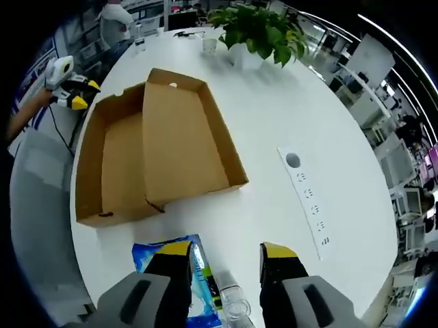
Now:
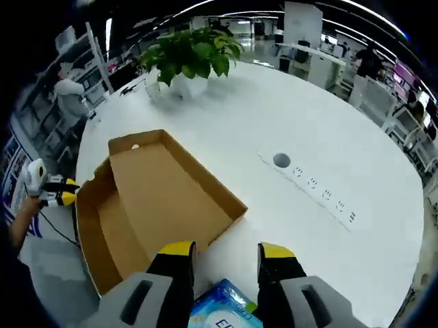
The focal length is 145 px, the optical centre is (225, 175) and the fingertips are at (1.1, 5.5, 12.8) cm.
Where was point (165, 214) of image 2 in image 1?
[177, 154]
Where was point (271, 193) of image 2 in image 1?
[271, 181]
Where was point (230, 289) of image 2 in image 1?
[197, 246]
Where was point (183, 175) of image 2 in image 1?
[206, 131]
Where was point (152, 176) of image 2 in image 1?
[179, 117]
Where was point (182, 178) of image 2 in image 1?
[204, 132]
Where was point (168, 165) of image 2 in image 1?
[196, 115]
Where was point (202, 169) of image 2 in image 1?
[226, 133]
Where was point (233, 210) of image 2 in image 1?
[235, 178]
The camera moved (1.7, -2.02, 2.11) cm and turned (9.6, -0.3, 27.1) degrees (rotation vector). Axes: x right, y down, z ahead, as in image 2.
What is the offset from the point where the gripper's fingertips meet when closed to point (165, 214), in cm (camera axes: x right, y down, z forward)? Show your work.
Same point in image 1: (177, 154)
Lens distortion: too large to triangulate
Estimated depth ≈ 20.8 cm
Right of the camera ≈ -9.4 cm
Down from the camera ≈ 6.2 cm
From the fingertips = (right, down, depth) − fingertips = (-9.4, 6.2, 20.8) − (1.1, 5.5, 12.8) = (-10.5, 0.7, 8.0) cm
Between the fingers? no
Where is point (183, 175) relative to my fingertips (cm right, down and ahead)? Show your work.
Same point in image 1: (206, 131)
Lens distortion: too large to triangulate
Estimated depth ≈ 29.2 cm
Right of the camera ≈ -8.7 cm
Down from the camera ≈ 0.1 cm
From the fingertips = (right, down, depth) − fingertips = (-8.7, 0.1, 29.2) − (1.1, 5.5, 12.8) = (-9.8, -5.4, 16.4) cm
Between the fingers? no
